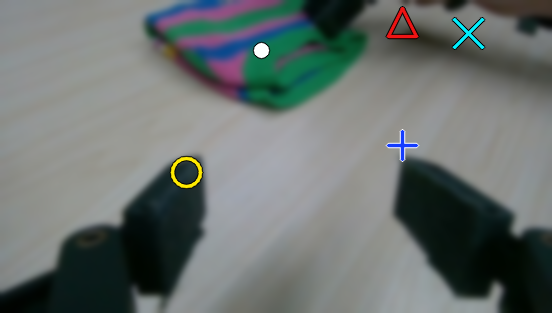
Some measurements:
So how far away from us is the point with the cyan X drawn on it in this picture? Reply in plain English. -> From the viewpoint of this photo, the point with the cyan X drawn on it is 32.0 centimetres away.
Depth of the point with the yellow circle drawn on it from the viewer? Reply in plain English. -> The point with the yellow circle drawn on it has a depth from the camera of 8.3 centimetres.
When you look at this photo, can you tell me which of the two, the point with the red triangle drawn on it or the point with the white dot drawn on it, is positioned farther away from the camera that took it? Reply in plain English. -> Comparing how far the point with the red triangle drawn on it and the point with the white dot drawn on it are from the camera, the farther is the point with the red triangle drawn on it.
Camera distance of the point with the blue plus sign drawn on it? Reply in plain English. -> The point with the blue plus sign drawn on it is at a depth of 19.9 centimetres.
